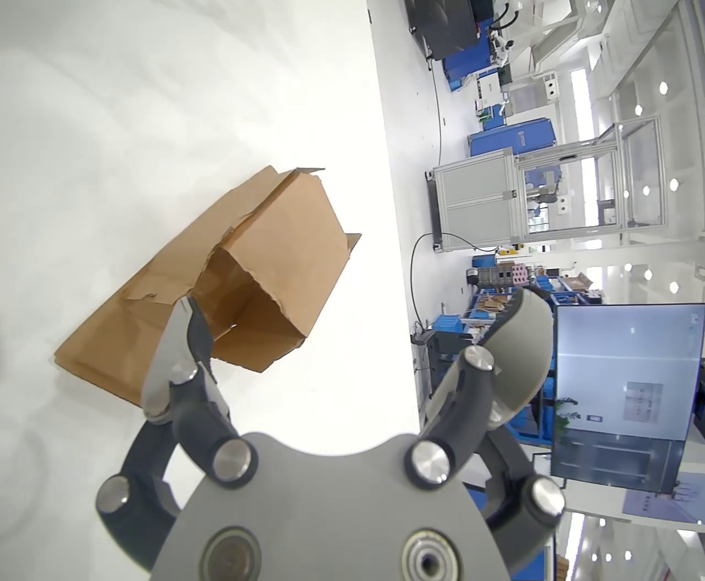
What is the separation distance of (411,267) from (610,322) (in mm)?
1472

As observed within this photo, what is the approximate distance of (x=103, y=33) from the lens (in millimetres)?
162

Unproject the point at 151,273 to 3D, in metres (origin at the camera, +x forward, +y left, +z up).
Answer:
(0.177, 0.127, 0.005)

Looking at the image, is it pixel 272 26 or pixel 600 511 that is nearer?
pixel 272 26

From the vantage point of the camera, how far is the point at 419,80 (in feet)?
10.10

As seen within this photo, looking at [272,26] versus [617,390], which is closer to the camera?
[272,26]

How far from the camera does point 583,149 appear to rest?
8.174 ft

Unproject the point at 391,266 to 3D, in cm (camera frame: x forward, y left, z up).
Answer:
(50.0, -9.2, 2.7)

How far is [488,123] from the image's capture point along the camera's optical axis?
714.5 cm

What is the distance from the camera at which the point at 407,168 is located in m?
2.52

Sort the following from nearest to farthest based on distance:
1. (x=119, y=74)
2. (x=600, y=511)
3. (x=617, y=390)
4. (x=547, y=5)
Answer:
(x=119, y=74), (x=617, y=390), (x=600, y=511), (x=547, y=5)

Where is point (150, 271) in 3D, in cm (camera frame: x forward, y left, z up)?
(17.9, 13.0, 0.7)

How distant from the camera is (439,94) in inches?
156.10

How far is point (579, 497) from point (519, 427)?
0.94 metres

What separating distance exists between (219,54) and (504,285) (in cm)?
636.7

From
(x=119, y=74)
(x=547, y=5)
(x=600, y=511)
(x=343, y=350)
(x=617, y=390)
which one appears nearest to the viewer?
(x=119, y=74)

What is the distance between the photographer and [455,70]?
4.43 m

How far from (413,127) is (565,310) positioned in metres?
2.22

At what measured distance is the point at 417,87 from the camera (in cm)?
298.9

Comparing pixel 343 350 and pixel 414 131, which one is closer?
pixel 343 350

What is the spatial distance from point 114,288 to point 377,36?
2.83 m

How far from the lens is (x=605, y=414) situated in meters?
1.75
